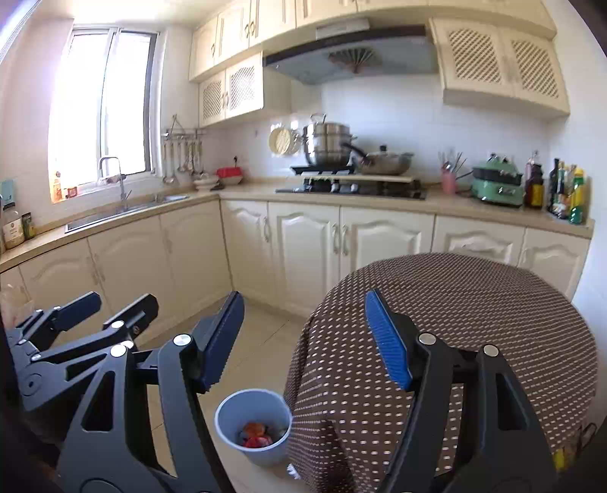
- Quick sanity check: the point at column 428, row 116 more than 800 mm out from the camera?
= Yep
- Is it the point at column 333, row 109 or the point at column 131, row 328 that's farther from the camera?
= point at column 333, row 109
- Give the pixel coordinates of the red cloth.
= Red cloth not found
